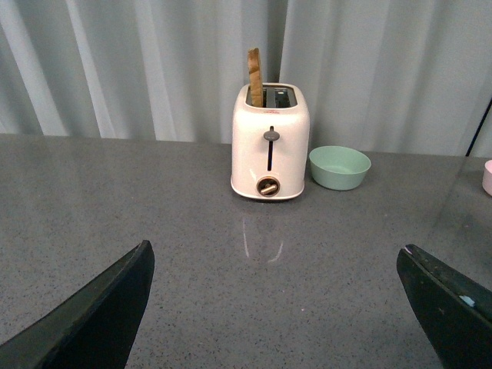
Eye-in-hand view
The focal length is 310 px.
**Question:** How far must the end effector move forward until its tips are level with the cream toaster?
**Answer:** 36 cm

